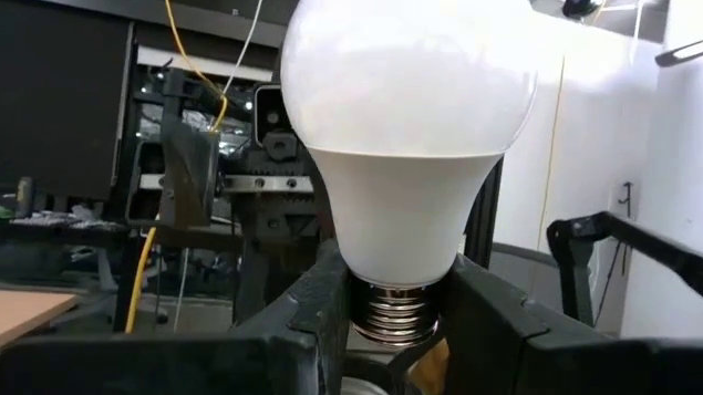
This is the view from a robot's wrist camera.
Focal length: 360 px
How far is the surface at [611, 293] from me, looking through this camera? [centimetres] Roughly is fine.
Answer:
Close to 305 cm.
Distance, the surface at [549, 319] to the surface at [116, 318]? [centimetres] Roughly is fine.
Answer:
Around 254 cm, point to point.
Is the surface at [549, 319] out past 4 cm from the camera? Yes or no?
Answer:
Yes.
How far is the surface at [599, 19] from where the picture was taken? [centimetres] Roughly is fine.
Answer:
It's roughly 264 cm from the lens.
